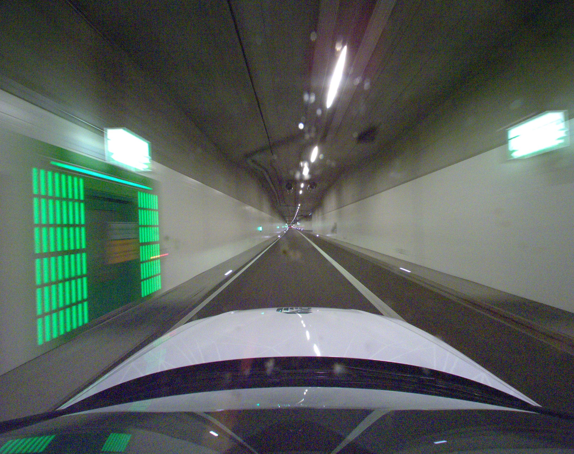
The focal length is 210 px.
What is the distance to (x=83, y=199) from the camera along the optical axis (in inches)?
127

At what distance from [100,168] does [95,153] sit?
238 millimetres

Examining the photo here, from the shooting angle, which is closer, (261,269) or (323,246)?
(261,269)

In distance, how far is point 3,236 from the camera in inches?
90.8

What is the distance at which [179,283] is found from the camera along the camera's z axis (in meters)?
5.71

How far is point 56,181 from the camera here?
9.29 feet

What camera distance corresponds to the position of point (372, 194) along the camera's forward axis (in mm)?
11872

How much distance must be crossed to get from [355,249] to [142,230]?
10.7 meters

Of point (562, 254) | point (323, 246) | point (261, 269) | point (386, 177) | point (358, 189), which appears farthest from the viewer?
point (323, 246)

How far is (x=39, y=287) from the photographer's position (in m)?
2.59

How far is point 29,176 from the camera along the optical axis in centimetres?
255

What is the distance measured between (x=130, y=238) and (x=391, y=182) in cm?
947

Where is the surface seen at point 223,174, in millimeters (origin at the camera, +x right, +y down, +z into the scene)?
(-3106, -2331, 9826)

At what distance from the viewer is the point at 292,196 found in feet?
100

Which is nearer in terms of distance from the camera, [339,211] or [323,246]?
[323,246]

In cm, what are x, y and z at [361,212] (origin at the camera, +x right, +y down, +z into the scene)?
(453, -87, 1383)

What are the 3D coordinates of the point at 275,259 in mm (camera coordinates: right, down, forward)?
(-710, 1541, 10048)

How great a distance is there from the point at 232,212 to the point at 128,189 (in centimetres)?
704

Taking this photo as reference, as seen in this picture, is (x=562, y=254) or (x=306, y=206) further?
(x=306, y=206)

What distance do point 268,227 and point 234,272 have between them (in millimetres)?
19464

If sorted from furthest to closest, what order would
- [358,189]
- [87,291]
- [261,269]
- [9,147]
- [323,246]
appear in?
1. [323,246]
2. [358,189]
3. [261,269]
4. [87,291]
5. [9,147]

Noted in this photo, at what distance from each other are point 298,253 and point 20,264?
33.0 ft

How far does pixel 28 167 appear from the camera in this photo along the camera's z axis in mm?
2537
